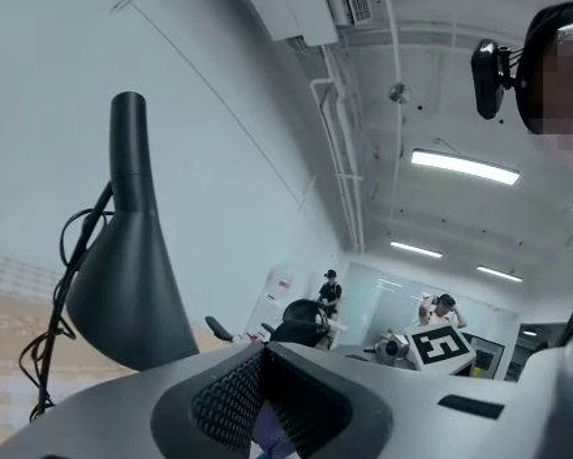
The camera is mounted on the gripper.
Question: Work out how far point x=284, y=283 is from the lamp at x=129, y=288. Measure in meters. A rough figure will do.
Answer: 2.2

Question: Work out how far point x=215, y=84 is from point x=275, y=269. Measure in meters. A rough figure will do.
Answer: 2.0

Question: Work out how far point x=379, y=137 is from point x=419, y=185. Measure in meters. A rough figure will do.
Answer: 1.3

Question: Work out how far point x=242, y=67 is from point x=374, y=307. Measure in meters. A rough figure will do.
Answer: 5.5

